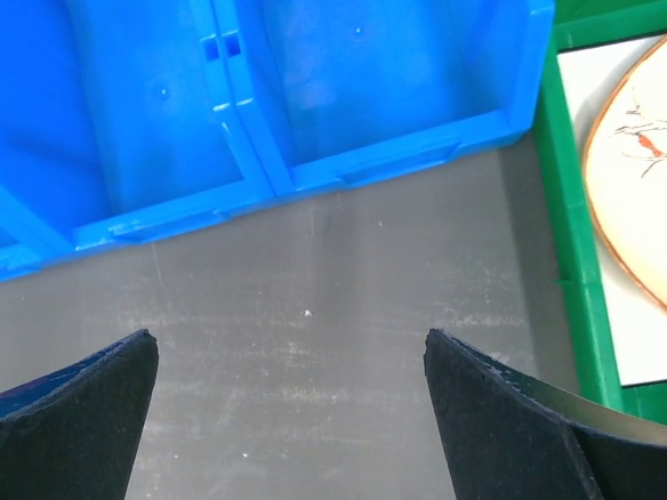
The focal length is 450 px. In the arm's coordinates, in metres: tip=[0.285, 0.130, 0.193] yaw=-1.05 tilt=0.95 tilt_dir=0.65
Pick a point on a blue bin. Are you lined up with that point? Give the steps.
Blue bin: pixel (107, 125)
Going straight down, the gripper lands at: (336, 323)
Error right in the image ~ -0.178 m
Error up in the image ~ 0.152 m
Image right, in the arm's axes = (cos(yaw), sin(yaw)) = (cos(-1.05), sin(-1.05)) = (0.498, -0.867)
Image up, in the arm's axes = (-sin(yaw), cos(yaw)) = (0.867, 0.498)
Move = error right * image right + error up * image up = -0.178 * (0.498, -0.867) + 0.152 * (0.867, 0.498) = (0.043, 0.230) m
New position = tip + move = (0.285, 0.130) + (0.043, 0.230) = (0.328, 0.360) m
Distance to move = sqrt(0.043**2 + 0.230**2) = 0.234 m
Lined up (within 0.02 m)? 0.234 >= 0.02, so no
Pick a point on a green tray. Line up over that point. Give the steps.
Green tray: pixel (587, 23)
Going straight down, the gripper lands at: (336, 323)
Error right in the image ~ 0.166 m
Error up in the image ~ 0.199 m
Image right, in the arm's axes = (cos(yaw), sin(yaw)) = (cos(-1.05), sin(-1.05)) = (0.498, -0.867)
Image up, in the arm's axes = (-sin(yaw), cos(yaw)) = (0.867, 0.498)
Move = error right * image right + error up * image up = 0.166 * (0.498, -0.867) + 0.199 * (0.867, 0.498) = (0.255, -0.045) m
New position = tip + move = (0.285, 0.130) + (0.255, -0.045) = (0.540, 0.085) m
Distance to move = sqrt(0.255**2 + (-0.045)**2) = 0.259 m
Lined up already (within 0.02 m)? 0.259 >= 0.02, so no
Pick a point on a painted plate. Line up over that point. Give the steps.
Painted plate: pixel (625, 159)
Going straight down, the gripper lands at: (336, 323)
Error right in the image ~ 0.177 m
Error up in the image ~ 0.102 m
Image right, in the arm's axes = (cos(yaw), sin(yaw)) = (cos(-1.05), sin(-1.05)) = (0.498, -0.867)
Image up, in the arm's axes = (-sin(yaw), cos(yaw)) = (0.867, 0.498)
Move = error right * image right + error up * image up = 0.177 * (0.498, -0.867) + 0.102 * (0.867, 0.498) = (0.177, -0.103) m
New position = tip + move = (0.285, 0.130) + (0.177, -0.103) = (0.462, 0.027) m
Distance to move = sqrt(0.177**2 + (-0.103)**2) = 0.205 m
Lined up already (within 0.02 m)? 0.205 >= 0.02, so no
